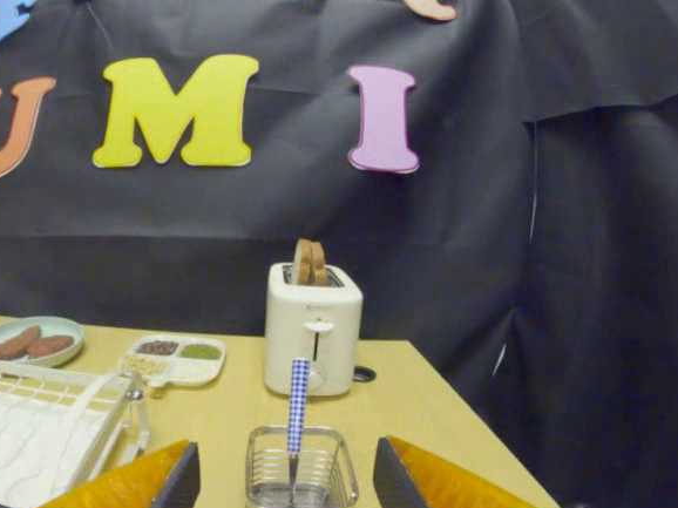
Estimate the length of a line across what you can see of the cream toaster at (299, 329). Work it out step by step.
Actual size ≈ 11.8 cm
Edges: (265, 328), (358, 332)
Size in the image = √((358 - 265)² + (332 - 328)²) = 93 px
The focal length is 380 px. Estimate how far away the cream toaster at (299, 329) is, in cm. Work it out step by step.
Depth = focal length · actual size / size in the image = 380 · 11.8 / 93 = 48.2 cm
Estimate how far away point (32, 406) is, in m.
0.369
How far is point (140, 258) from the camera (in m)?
0.754
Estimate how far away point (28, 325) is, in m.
0.614
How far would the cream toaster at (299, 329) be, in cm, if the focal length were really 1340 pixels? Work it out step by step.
Depth = focal length · actual size / size in the image = 1340 · 11.8 / 93 = 170.0 cm
